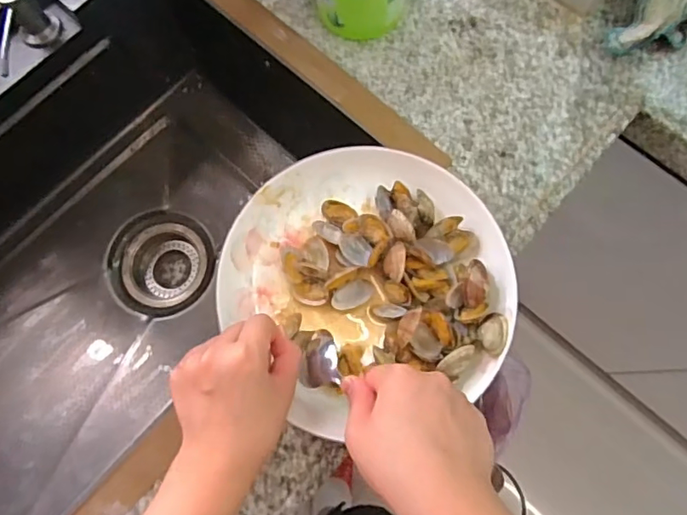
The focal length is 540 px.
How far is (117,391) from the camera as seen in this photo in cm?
63.8

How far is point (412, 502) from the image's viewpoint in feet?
0.949

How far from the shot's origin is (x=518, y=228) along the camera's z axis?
46.4 centimetres

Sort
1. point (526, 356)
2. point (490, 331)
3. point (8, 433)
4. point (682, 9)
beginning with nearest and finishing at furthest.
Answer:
point (490, 331) < point (682, 9) < point (8, 433) < point (526, 356)

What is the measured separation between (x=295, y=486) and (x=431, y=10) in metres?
0.439

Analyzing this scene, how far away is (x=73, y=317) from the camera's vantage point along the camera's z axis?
66.2 cm

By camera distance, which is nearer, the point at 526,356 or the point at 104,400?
the point at 104,400

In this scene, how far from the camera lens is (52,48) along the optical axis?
533mm

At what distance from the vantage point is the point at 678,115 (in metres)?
0.489

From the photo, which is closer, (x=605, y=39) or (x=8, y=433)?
(x=605, y=39)

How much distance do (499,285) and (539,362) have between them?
94.0cm

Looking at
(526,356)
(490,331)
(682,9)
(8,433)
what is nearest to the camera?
(490,331)

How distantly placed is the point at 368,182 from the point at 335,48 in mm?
147

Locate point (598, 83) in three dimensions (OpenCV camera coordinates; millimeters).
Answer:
(235, -162, 497)

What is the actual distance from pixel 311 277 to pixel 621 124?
310 millimetres

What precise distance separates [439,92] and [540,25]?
4.81 inches

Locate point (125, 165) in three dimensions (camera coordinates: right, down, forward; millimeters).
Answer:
(-285, -122, 687)

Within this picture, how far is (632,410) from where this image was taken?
1158 millimetres

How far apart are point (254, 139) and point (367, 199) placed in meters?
0.286

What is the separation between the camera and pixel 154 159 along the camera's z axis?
2.270 feet

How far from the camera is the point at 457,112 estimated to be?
490 mm

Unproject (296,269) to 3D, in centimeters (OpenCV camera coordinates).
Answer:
(-3.8, 0.8, 43.8)

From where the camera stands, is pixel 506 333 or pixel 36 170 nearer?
pixel 506 333
